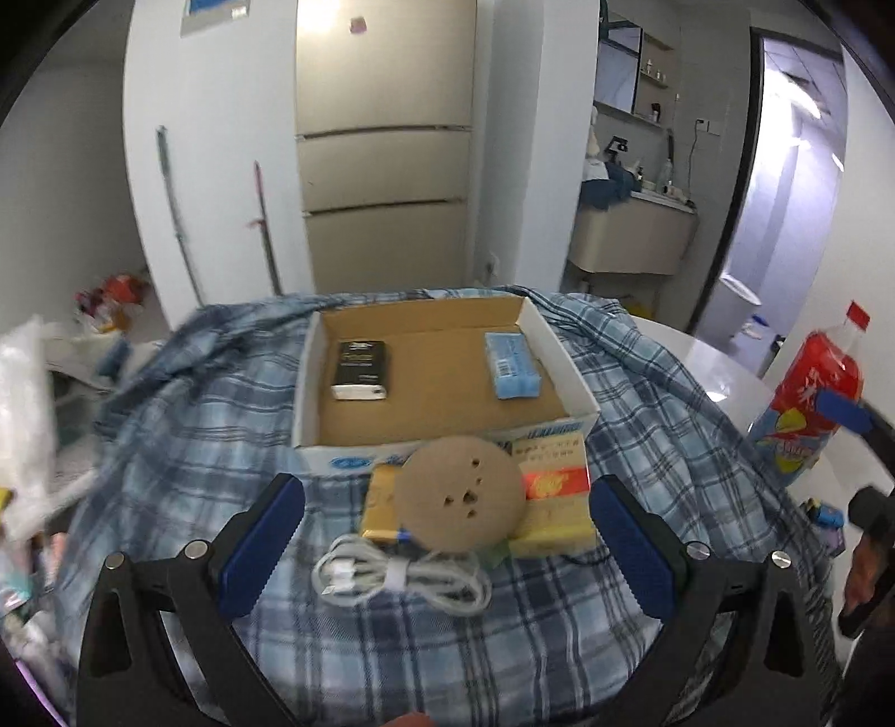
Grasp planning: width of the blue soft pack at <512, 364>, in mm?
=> Something like 46 millimeters.
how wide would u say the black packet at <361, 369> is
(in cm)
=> Best guess: 5.0 centimeters.
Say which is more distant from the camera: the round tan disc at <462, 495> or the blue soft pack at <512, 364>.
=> Farther: the blue soft pack
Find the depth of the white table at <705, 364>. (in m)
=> The depth is 0.408 meters.
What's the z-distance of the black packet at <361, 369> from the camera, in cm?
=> Looks like 31.8 centimeters.
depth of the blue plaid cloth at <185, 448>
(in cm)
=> Its depth is about 25.7 centimeters.
